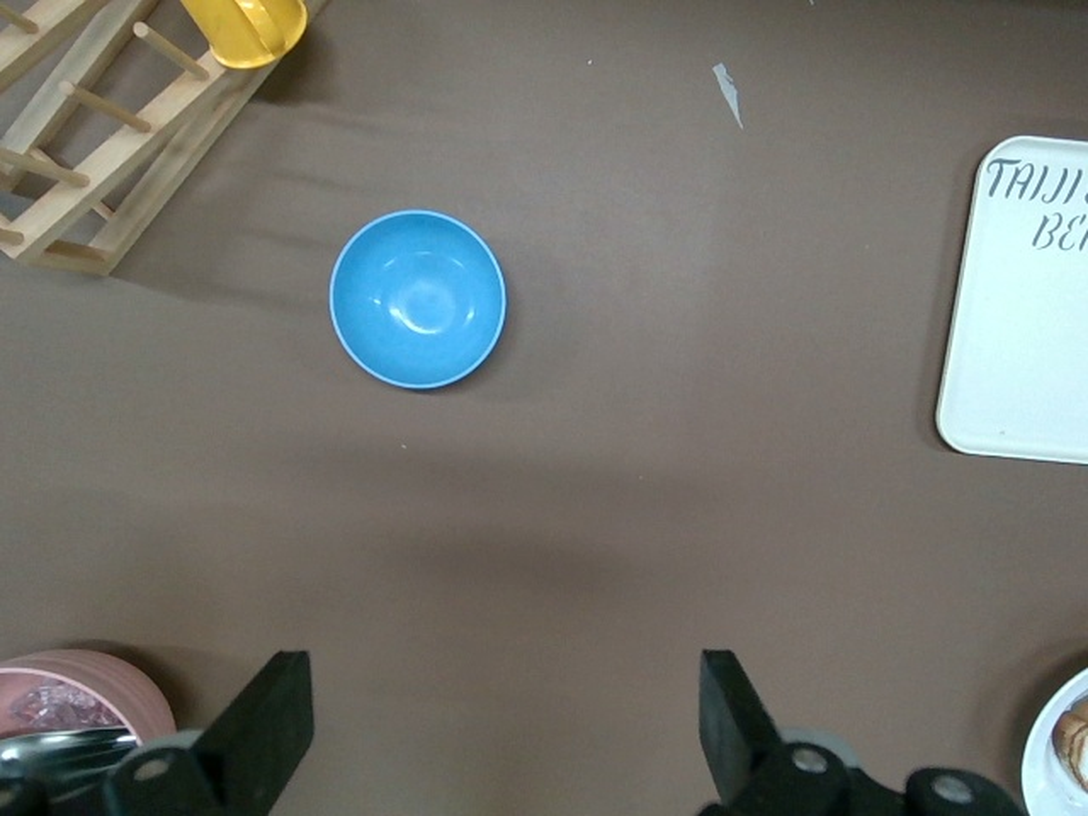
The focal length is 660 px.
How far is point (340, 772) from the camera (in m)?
0.607
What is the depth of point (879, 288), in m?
0.557
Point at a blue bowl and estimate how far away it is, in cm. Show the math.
Location: (417, 289)
Edges: (418, 211), (418, 388)
Span in pixels = 388 - 211 = 177 px
True span ≈ 13.7 cm
Distance from the camera = focal length × true span / span in pixels = 660 × 13.7 / 177 = 51.1 cm
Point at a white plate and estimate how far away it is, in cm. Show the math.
Location: (1014, 390)
Edges: (1012, 138), (1012, 456)
Span in pixels = 456 - 138 = 318 px
True span ≈ 26.8 cm
Distance from the camera = focal length × true span / span in pixels = 660 × 26.8 / 318 = 55.6 cm
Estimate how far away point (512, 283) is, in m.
0.553
